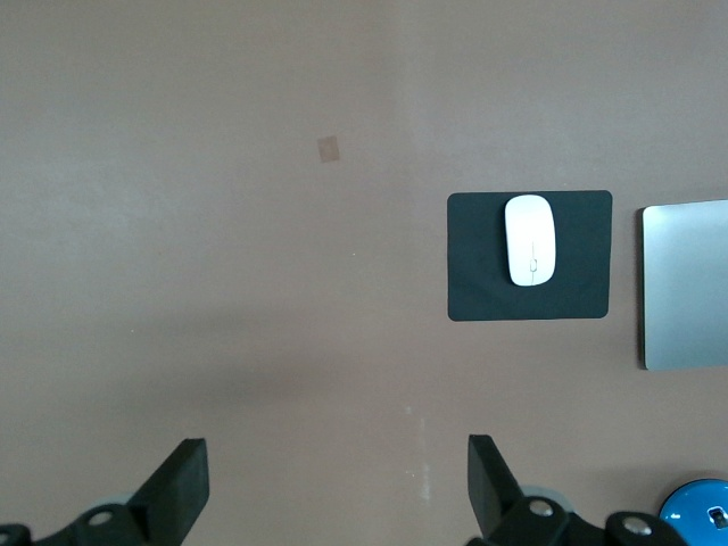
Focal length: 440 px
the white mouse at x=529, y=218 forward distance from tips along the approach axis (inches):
15
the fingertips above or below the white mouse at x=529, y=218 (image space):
below
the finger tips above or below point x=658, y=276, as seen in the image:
below
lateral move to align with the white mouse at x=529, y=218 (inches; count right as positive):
+8
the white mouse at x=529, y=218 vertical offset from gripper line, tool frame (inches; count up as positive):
+4
